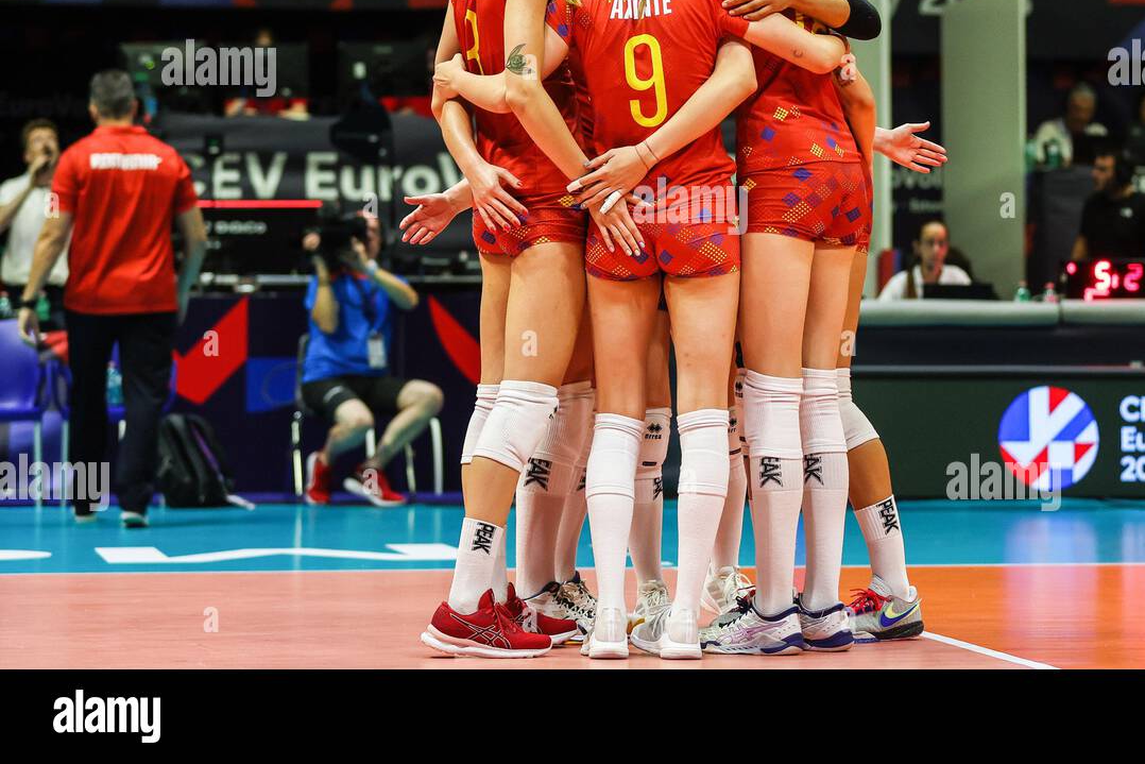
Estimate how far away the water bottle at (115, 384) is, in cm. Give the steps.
Endpoints: (115, 361), (114, 407)
True size ≈ 24.5 cm
Apparent size = √((115 - 114)² + (407 - 361)²) = 46 px
Focal length ≈ 1810 px
Distance = focal length × true size / apparent size = 1810 × 24.5 / 46 = 964.0 cm
